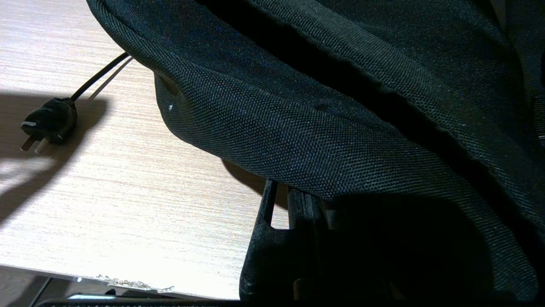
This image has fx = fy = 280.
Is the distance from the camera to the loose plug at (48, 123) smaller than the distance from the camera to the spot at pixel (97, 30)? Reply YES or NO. YES.
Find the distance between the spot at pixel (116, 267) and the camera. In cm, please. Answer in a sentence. The distance from the camera to the spot at pixel (116, 267) is 19.9 centimeters.
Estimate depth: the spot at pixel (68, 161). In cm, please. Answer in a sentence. The spot at pixel (68, 161) is at a depth of 23.7 centimeters.
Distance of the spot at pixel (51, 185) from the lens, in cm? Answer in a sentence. The spot at pixel (51, 185) appears at a camera distance of 22.7 centimeters.
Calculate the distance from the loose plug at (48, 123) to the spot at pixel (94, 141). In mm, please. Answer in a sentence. As the crow flies, the loose plug at (48, 123) to the spot at pixel (94, 141) is 36 millimeters.
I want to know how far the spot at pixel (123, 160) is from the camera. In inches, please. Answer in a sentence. The depth of the spot at pixel (123, 160) is 9.4 inches.
